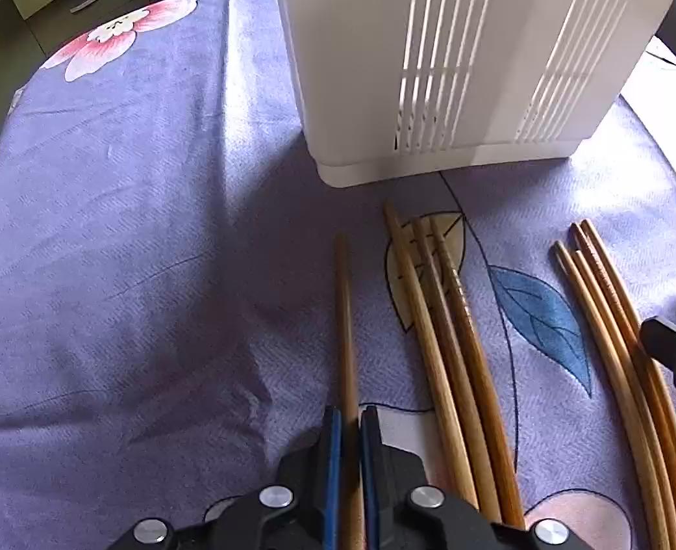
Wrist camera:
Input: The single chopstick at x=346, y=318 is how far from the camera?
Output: 0.139 m
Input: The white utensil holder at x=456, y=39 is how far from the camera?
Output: 0.101 m
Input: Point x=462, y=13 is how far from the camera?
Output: 0.092 m
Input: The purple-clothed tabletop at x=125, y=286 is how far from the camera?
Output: 0.150 m
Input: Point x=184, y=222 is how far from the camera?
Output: 0.162 m
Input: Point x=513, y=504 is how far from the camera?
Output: 0.106 m
